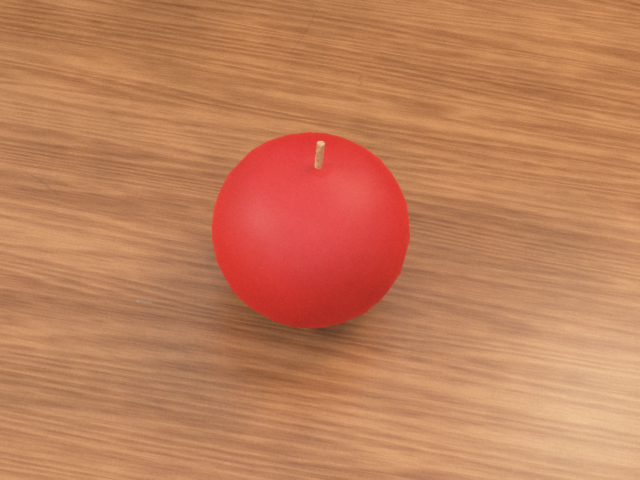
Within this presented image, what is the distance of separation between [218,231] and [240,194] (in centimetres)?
1.6

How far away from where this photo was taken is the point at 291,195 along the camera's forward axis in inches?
9.80

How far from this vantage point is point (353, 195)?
9.91 inches

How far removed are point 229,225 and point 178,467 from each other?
8.0 cm

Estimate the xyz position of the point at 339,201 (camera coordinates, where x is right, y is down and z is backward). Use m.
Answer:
(0.006, -0.012, -0.249)

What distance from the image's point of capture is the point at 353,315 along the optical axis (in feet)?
0.88

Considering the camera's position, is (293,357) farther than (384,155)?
No

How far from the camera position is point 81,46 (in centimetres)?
38.4

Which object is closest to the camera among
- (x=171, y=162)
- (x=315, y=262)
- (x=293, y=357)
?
(x=315, y=262)

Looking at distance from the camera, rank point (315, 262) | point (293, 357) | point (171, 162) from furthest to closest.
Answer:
point (171, 162)
point (293, 357)
point (315, 262)

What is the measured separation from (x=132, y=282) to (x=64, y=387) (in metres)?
0.05

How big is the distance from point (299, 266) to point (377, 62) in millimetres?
180

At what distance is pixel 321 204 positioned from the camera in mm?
248

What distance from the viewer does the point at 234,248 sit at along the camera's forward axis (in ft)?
0.84

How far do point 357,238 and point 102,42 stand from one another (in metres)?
0.21

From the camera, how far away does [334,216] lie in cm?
24.8

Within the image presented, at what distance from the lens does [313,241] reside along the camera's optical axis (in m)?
0.25

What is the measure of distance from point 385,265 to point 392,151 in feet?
0.36

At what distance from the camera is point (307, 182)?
0.824ft

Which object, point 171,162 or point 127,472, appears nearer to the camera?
point 127,472

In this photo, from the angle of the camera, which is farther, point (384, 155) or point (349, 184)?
point (384, 155)

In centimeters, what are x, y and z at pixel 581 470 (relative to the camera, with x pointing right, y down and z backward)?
(8.8, 7.8, -26.6)

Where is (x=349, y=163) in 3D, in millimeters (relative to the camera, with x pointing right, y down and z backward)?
(10, -25, -259)
